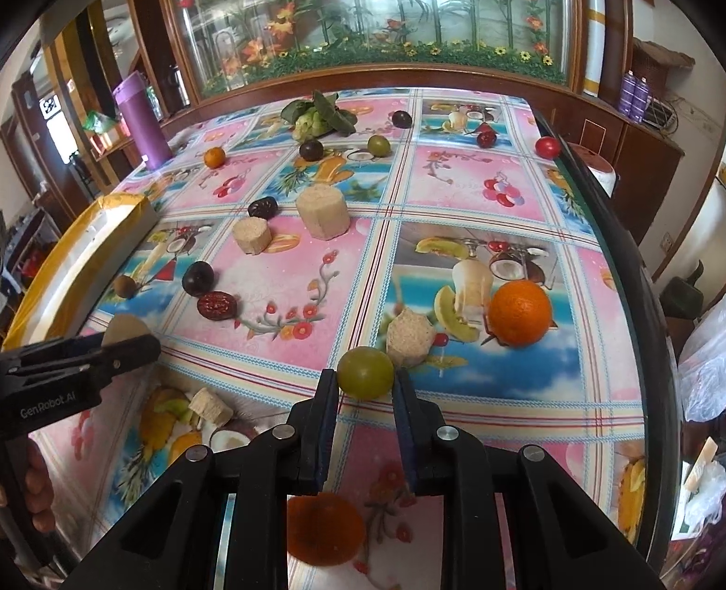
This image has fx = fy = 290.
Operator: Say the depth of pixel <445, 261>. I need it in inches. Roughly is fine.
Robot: 7 inches
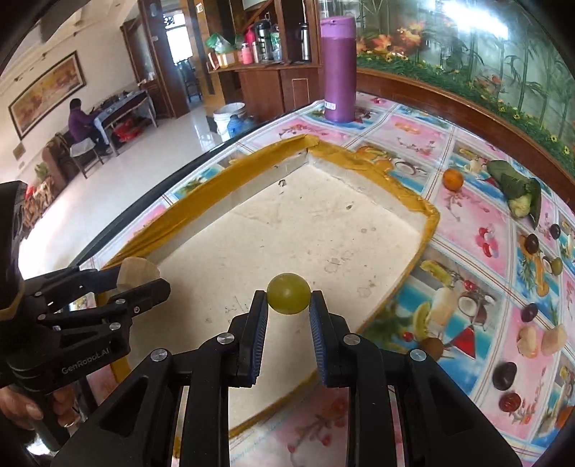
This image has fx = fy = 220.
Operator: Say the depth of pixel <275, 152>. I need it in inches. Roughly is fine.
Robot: 9 inches
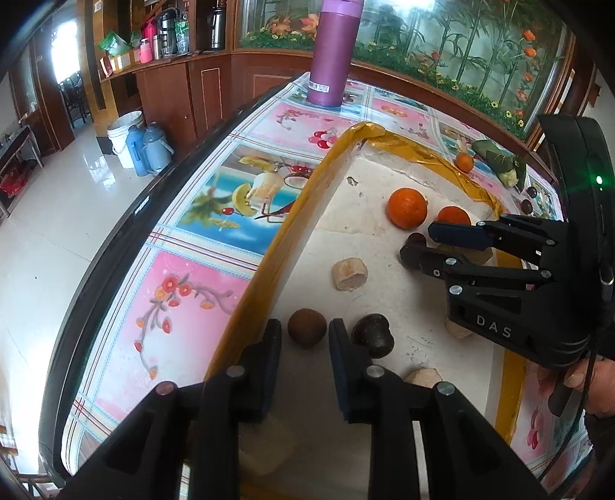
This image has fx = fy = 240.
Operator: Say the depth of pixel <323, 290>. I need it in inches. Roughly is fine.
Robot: 6 inches
